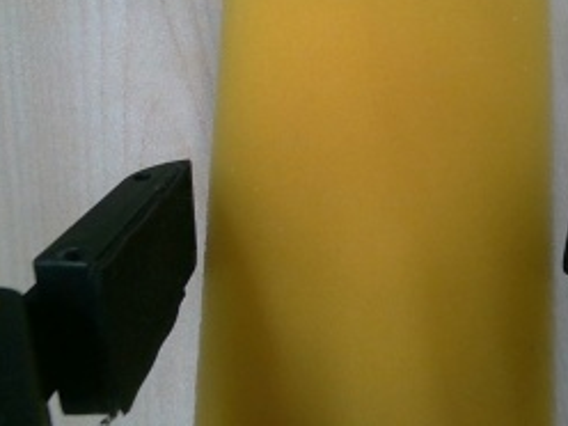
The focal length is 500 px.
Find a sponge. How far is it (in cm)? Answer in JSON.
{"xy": [376, 326], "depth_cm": 8.2}
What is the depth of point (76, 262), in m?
0.06
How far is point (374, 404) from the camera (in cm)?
8.1
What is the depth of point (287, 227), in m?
0.08
